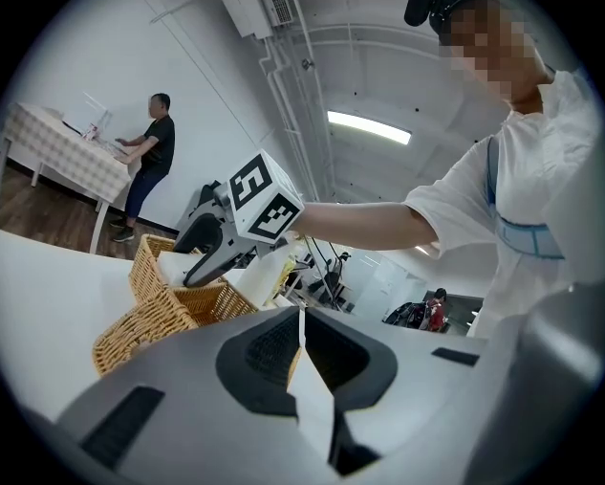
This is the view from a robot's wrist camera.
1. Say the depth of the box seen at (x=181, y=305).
12.7 centimetres.
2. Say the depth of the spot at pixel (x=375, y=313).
446.3 centimetres.
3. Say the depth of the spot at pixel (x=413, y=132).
180.1 centimetres.
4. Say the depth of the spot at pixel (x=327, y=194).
539.4 centimetres.
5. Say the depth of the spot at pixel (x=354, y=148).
310.2 centimetres.
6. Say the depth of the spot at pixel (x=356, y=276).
494.9 centimetres.
